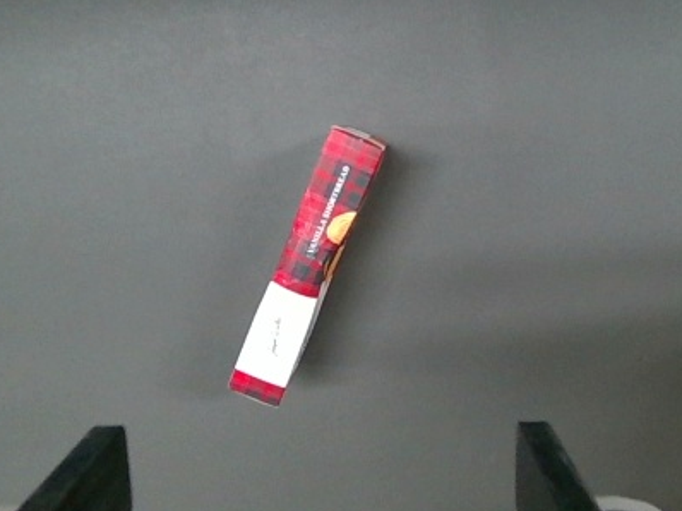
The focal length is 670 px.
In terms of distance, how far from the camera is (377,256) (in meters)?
0.57

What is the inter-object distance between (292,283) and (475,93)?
0.711ft

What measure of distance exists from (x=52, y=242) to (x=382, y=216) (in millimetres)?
289

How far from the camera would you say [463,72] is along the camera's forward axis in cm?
53.4

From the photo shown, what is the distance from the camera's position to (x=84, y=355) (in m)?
0.61

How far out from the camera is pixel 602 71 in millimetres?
526

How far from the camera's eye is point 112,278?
59.0cm

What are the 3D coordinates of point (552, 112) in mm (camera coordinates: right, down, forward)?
(174, -118, 534)

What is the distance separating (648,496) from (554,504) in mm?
578

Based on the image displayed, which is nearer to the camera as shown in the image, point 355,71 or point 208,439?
point 355,71

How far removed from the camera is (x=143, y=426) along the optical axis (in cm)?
61.8

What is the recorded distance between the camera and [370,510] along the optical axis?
2.034 feet

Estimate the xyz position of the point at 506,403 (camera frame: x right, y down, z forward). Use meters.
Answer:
(0.146, 0.130, 0.591)

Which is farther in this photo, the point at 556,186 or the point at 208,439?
the point at 208,439

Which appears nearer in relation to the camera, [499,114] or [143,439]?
[499,114]

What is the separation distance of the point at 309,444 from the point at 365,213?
0.705ft

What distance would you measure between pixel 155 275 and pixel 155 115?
13.7 centimetres

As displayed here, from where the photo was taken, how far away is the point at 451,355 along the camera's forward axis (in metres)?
0.58

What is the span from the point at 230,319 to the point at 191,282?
48mm

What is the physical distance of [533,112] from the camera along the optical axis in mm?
535

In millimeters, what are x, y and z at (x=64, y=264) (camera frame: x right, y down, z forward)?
(-242, 8, 591)
